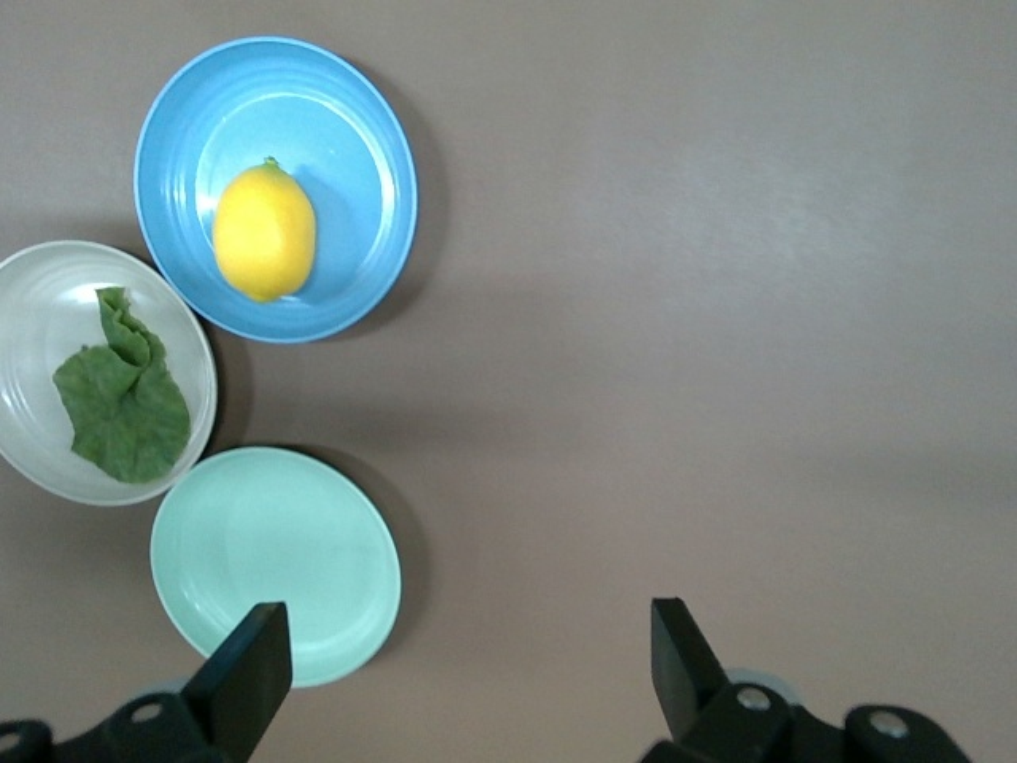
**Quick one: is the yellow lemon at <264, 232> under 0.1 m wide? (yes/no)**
yes

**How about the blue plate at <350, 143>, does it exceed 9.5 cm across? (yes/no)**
yes

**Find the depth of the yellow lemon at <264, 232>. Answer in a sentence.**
From the lens, the yellow lemon at <264, 232> is about 37.6 cm away.

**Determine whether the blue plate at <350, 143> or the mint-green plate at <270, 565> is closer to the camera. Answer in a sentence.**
Measured from the camera, the closer of the blue plate at <350, 143> and the mint-green plate at <270, 565> is the blue plate.

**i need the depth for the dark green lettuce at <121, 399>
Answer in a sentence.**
The estimated depth of the dark green lettuce at <121, 399> from the camera is 46.1 cm.

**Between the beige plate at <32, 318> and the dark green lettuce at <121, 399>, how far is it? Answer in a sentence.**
Measured in 3D, the distance from the dark green lettuce at <121, 399> to the beige plate at <32, 318> is 8.9 cm.

